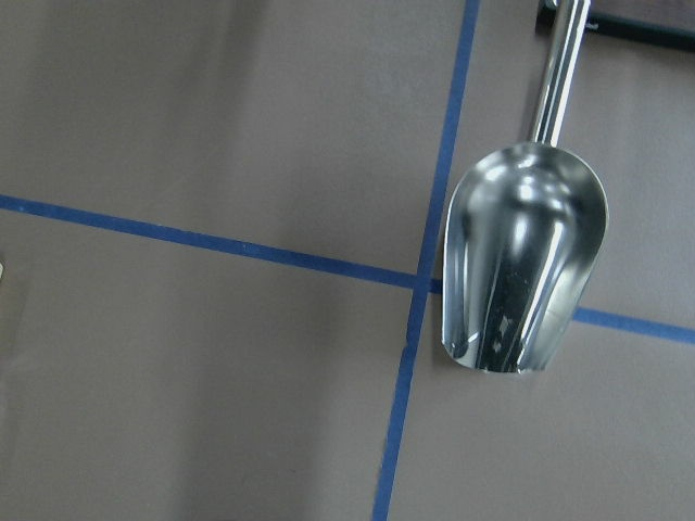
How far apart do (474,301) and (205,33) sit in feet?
0.89

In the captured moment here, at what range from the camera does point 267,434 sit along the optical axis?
336 millimetres

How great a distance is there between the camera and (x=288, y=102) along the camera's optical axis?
0.36 m

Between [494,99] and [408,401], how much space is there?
0.723ft

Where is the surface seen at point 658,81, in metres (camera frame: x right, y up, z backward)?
(0.222, 0.127, -0.359)

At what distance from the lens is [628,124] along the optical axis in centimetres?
35.6

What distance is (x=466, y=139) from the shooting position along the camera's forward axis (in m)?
0.36

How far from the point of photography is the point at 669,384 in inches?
13.26

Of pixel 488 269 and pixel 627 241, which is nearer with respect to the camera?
pixel 488 269

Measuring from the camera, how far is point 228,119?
0.36 metres

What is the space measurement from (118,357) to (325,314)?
144mm

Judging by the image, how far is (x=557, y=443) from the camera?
334mm

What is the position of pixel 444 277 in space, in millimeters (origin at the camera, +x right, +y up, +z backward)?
(61, -12, -322)

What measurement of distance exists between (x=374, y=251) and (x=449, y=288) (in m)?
0.06

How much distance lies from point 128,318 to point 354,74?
9.22 inches

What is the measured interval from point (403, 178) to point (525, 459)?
20.7 centimetres

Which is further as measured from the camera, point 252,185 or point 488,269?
point 252,185

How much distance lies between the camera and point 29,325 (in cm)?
34.5

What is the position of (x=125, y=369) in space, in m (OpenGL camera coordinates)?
(-0.152, -0.075, -0.342)

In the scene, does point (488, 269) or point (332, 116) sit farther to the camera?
point (332, 116)

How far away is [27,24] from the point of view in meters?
0.37
